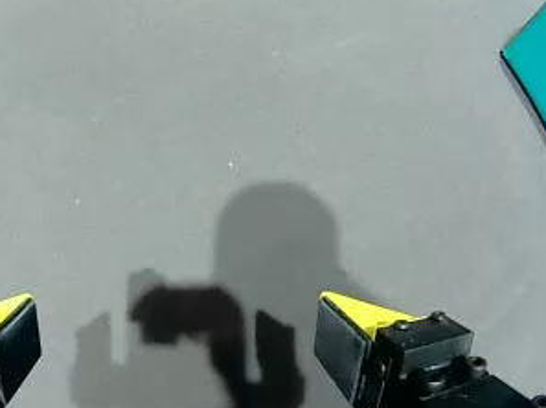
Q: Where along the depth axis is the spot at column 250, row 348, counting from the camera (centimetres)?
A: 21.8 centimetres.
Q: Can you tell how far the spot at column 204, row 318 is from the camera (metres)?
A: 0.217 metres.
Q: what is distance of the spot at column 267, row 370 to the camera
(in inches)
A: 8.5 inches.
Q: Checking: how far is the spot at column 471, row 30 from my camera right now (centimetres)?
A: 29.0 centimetres.
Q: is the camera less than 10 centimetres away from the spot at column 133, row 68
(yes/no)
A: No.
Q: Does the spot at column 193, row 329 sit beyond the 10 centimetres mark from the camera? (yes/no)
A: Yes.
